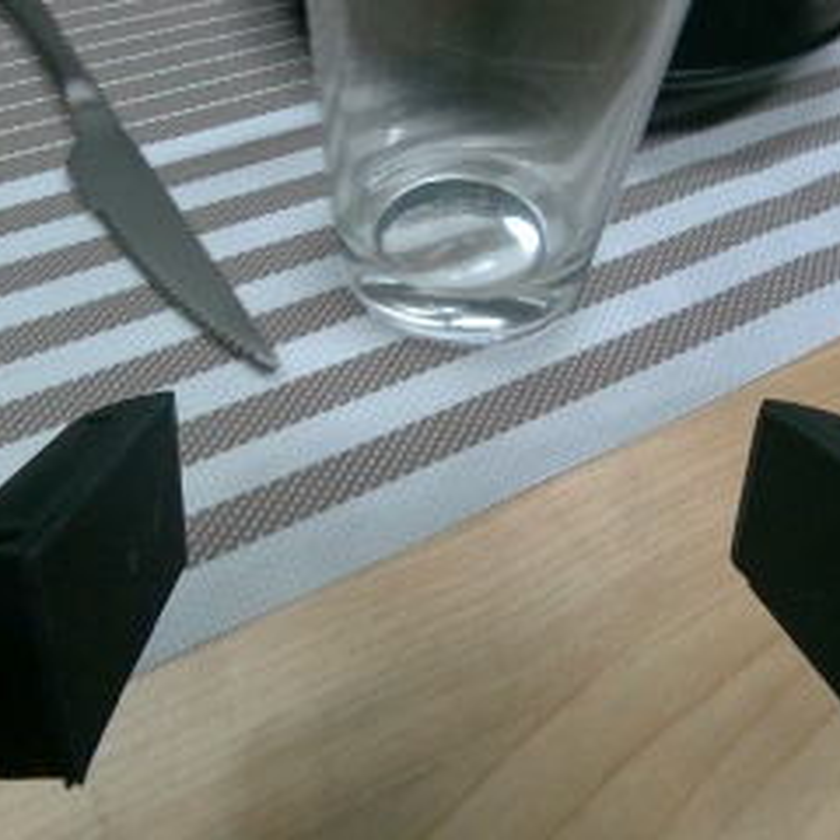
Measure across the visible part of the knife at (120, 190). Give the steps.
Actual size ~ 2.2 cm
Opposite edges: (88, 212), (152, 169)
Size in pixels = sqrt((152 - 88)**2 + (212 - 169)**2) = 77 px
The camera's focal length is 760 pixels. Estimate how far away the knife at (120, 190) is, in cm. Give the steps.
Depth = focal length * actual size / size in pixels = 760 * 2.2 / 77 = 21.7 cm
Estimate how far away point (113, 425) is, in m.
0.088
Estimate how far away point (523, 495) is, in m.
0.158
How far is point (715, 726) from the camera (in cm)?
13.2
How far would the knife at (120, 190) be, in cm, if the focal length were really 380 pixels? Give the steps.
Depth = focal length * actual size / size in pixels = 380 * 2.2 / 77 = 10.9 cm
